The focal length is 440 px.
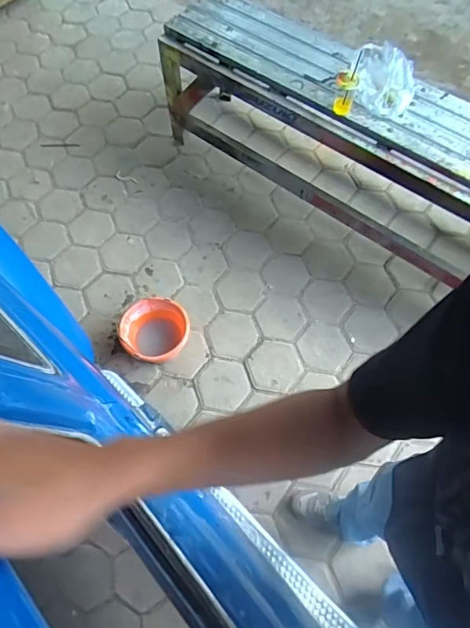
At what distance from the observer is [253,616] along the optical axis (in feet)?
1.769

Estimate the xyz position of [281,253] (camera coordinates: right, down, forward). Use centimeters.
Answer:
(19.4, -25.3, 182.2)

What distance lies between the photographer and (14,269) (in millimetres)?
1158

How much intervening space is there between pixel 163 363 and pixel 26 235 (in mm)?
854

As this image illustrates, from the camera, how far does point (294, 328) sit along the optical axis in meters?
1.694

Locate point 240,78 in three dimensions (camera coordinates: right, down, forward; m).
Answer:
(0.018, -0.844, 1.574)

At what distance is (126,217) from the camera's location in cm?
191.3

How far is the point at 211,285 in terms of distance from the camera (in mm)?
1784

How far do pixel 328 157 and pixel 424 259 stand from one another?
25.71 inches

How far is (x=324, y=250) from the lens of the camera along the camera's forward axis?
1829mm

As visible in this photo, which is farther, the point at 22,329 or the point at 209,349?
the point at 209,349

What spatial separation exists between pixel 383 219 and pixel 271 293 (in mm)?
560

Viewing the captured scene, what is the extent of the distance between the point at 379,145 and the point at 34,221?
4.747 ft

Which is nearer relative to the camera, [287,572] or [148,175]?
[287,572]

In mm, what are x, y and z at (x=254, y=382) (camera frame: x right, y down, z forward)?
(70, 250, 1597)

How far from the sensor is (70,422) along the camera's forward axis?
541mm

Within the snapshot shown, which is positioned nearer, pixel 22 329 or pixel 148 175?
pixel 22 329

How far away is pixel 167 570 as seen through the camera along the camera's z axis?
552mm

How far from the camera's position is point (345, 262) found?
1.799 meters

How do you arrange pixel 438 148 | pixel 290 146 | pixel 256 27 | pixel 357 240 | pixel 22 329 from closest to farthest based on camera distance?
pixel 22 329 < pixel 438 148 < pixel 256 27 < pixel 357 240 < pixel 290 146

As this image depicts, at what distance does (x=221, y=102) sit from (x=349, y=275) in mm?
1064

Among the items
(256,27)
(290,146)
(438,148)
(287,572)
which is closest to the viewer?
(287,572)

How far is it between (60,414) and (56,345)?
292mm
